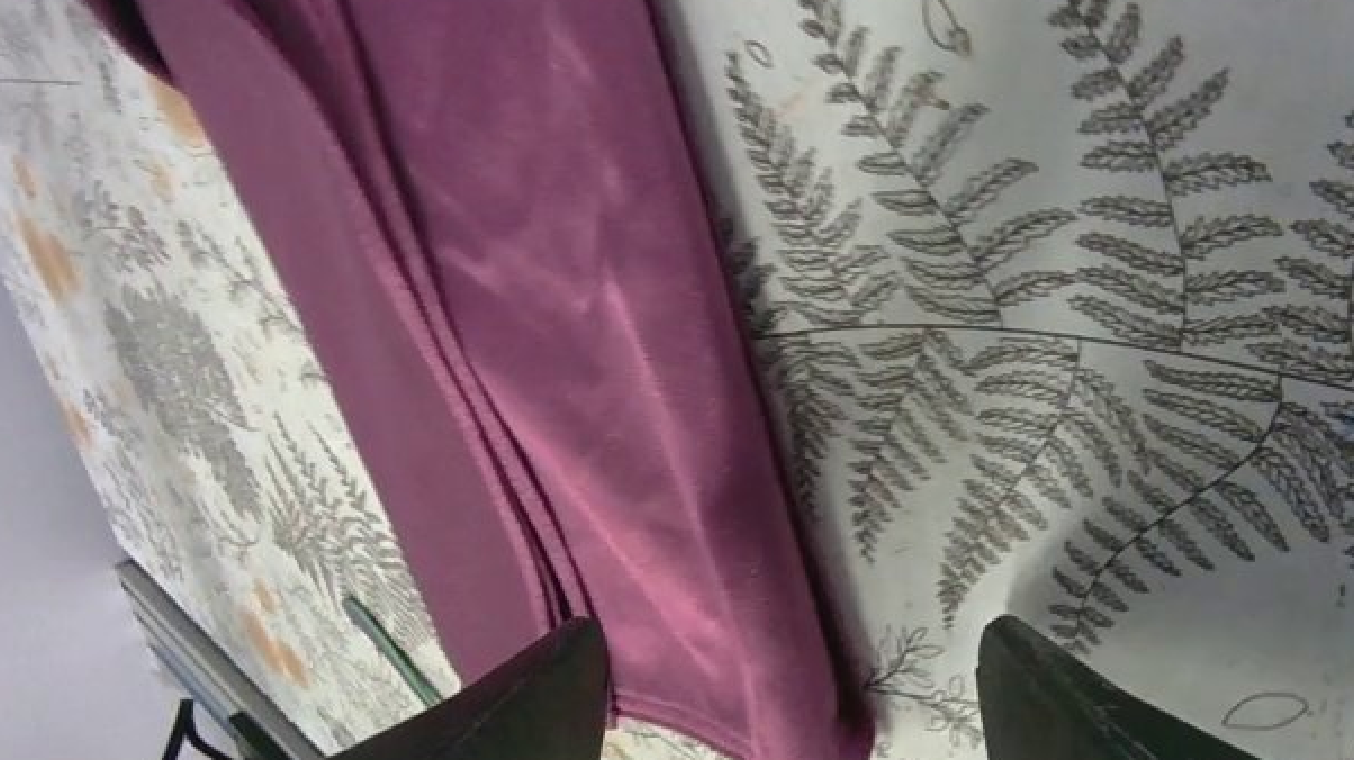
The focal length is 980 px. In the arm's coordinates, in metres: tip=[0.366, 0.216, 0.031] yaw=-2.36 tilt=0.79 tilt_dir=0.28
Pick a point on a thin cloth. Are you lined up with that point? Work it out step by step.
Thin cloth: pixel (439, 113)
Where the gripper would land if lowered straight down: (896, 565)
Gap right in the image ≈ -0.109 m
Gap up in the image ≈ 0.065 m
Image right, in the arm's axes = (cos(yaw), sin(yaw)) = (cos(-2.36), sin(-2.36)) = (-0.710, -0.704)
Image up, in the arm's axes = (-sin(yaw), cos(yaw)) = (0.704, -0.710)
Move = gap right × image right + gap up × image up = -0.109 × (-0.710, -0.704) + 0.065 × (0.704, -0.710) = (0.123, 0.031) m
Goal = tip + move = (0.366, 0.216) + (0.123, 0.031) = (0.489, 0.247) m
Distance to move = √(0.123² + 0.031²) = 0.127 m
Lined up (within 0.02 m)? 0.127 ≥ 0.02, so no
